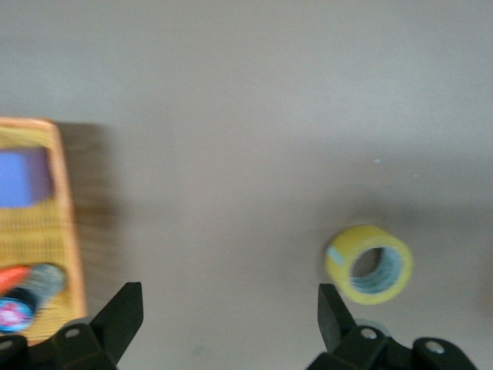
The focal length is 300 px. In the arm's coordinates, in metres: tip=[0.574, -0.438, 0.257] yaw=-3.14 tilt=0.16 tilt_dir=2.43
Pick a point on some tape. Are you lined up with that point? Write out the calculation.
Tape: at (386, 281)
Spot straight below the gripper: (218, 196)
Gap right in the picture ≈ 0.241 m
Gap up in the picture ≈ -0.131 m
Picture right, in the arm's axes = (cos(yaw), sin(yaw)) = (cos(-3.14), sin(-3.14)) = (-1.000, -0.002)
Picture up, in the arm's axes = (-sin(yaw), cos(yaw)) = (0.002, -1.000)
Move = gap right * picture right + gap up * picture up = 0.241 * (-1.000, -0.002) + (-0.131) * (0.002, -1.000) = (-0.241, 0.131) m
Goal = tip + move = (0.574, -0.438) + (-0.241, 0.131) = (0.333, -0.307) m
Length of the move = sqrt((-0.241)^2 + 0.131^2) = 0.274 m
Lined up (within 0.02 m)? 0.274 >= 0.02, so no
